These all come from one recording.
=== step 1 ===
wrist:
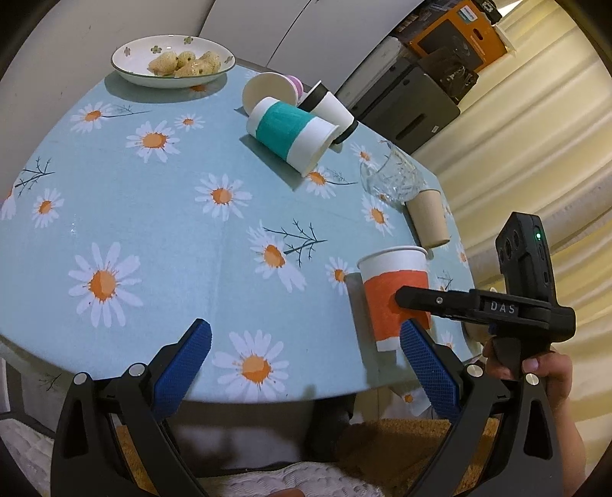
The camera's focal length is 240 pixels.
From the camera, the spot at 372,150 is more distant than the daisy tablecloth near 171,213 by 25 centimeters.
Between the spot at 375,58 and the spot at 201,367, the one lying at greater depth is the spot at 375,58.
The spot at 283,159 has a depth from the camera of 27 centimeters.
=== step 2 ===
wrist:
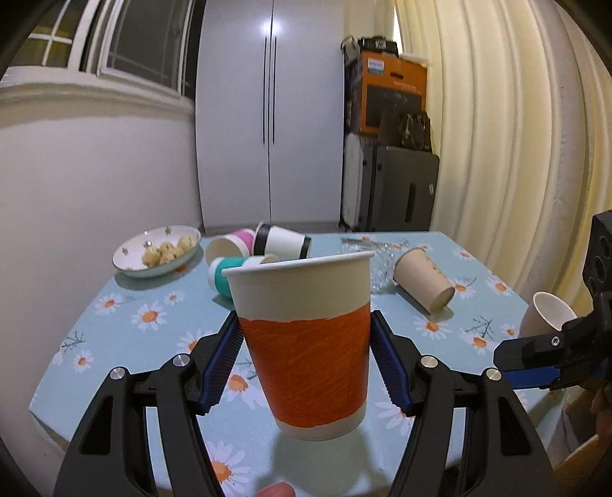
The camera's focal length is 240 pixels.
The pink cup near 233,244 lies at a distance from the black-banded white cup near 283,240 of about 8 centimeters.
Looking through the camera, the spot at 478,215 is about 88 centimeters away.
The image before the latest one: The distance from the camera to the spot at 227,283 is 18 centimeters.
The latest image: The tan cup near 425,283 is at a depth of 30 centimeters.
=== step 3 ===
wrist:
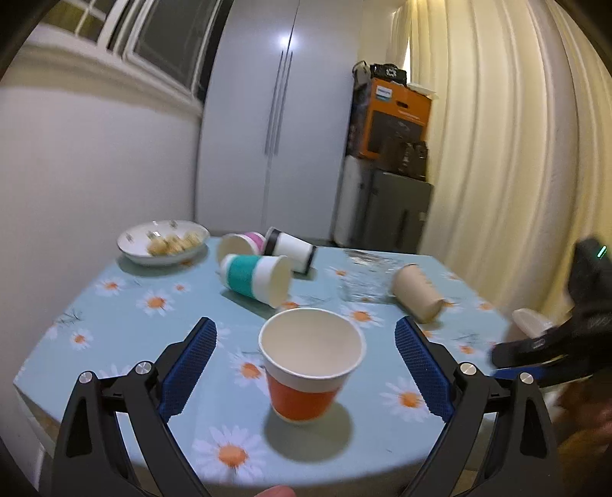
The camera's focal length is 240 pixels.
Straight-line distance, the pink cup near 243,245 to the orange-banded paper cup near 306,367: 25 centimeters.
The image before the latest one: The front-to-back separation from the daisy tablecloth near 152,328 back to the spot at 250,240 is 13 centimeters.
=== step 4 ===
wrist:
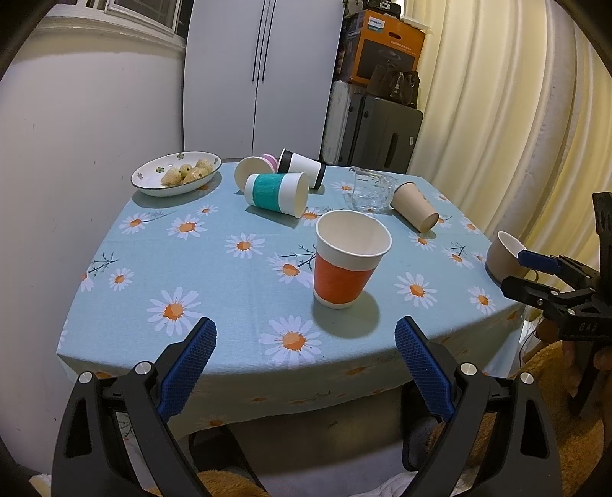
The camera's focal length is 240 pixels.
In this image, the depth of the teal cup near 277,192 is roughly 35 centimeters.
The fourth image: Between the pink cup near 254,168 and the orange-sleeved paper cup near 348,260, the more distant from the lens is the pink cup.
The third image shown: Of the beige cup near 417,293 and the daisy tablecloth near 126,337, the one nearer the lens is the daisy tablecloth.
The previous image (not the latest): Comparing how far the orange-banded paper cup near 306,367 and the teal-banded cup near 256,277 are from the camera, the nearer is the orange-banded paper cup.
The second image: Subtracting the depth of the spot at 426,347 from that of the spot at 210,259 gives 12 centimeters.
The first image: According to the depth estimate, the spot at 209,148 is 22 centimeters from the camera.
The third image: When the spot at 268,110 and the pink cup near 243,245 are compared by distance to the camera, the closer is the pink cup near 243,245.
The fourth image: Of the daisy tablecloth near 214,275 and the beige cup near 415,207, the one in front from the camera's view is the daisy tablecloth.
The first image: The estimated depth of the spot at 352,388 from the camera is 20 centimeters.
